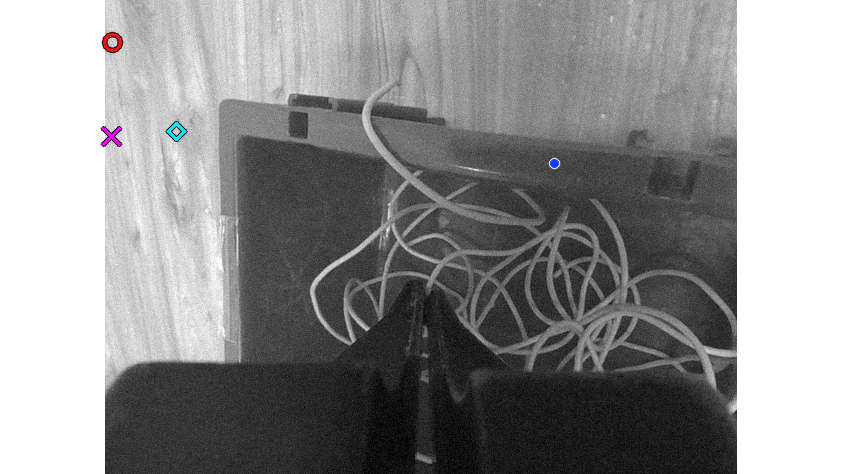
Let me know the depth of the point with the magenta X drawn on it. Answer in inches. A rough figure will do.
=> 12 inches
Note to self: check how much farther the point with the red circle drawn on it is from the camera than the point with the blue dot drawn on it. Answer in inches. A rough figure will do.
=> 8 inches
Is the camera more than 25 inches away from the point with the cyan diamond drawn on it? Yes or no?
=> no
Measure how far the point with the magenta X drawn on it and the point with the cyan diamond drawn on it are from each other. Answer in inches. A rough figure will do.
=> 3 inches
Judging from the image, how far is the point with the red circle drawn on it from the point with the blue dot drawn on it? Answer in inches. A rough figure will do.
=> 13 inches
